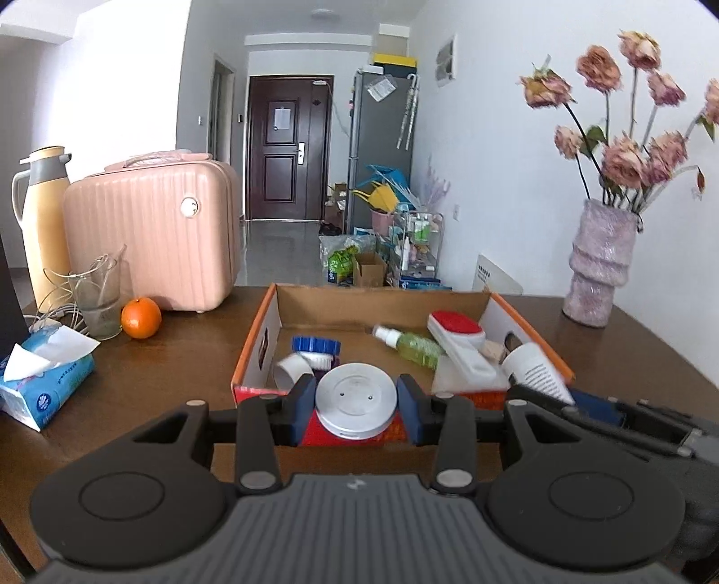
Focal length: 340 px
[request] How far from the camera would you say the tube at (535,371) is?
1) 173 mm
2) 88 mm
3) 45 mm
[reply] 1
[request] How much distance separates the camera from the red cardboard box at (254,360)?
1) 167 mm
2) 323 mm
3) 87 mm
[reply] 2
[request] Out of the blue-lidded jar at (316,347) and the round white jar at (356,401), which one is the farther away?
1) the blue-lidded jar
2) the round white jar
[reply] 1
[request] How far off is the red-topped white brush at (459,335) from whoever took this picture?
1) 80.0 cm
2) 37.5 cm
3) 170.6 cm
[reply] 2
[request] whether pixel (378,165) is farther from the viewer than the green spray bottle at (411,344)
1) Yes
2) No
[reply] 1
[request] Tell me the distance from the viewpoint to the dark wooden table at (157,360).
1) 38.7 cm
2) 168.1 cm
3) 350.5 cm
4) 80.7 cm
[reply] 1
